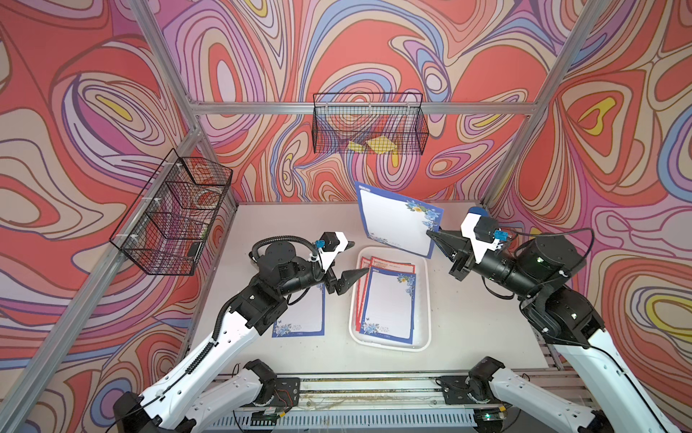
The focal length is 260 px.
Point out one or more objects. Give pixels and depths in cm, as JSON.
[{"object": "yellow sticky note", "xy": [380, 144], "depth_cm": 92.6}, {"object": "aluminium frame rail", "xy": [196, 107], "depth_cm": 89.0}]
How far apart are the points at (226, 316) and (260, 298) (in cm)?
6.4
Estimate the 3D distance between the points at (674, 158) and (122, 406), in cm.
108.9
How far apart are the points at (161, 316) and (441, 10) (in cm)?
119.9
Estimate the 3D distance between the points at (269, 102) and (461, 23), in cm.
63.5
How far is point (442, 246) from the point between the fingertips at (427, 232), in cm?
3.9
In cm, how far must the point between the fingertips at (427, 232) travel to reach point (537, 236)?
18.4
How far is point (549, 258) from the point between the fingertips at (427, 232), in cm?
20.4
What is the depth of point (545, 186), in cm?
89.3
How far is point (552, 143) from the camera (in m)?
0.855
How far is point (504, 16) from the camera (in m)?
0.746
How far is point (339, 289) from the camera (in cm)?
56.2
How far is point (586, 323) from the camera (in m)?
0.402
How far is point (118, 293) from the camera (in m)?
0.646
